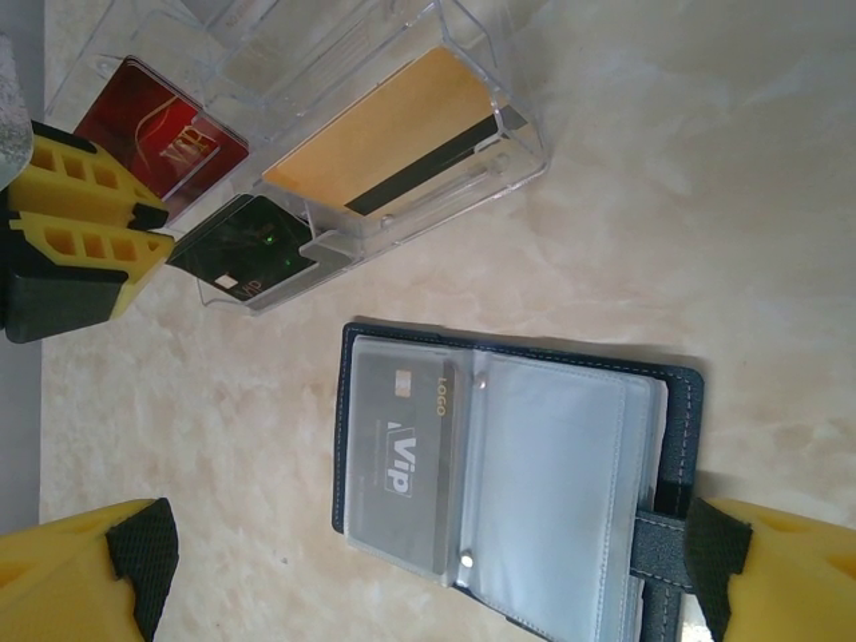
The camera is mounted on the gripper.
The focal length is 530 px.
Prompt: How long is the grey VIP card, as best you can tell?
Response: 9.2cm

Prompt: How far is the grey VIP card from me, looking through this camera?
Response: 22.3cm

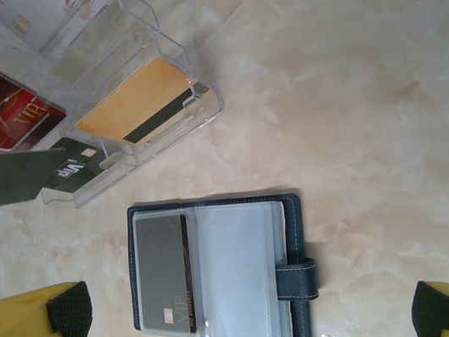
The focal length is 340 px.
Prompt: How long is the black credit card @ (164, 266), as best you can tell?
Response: 8.6cm

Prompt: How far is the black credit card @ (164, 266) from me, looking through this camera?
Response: 25.7cm

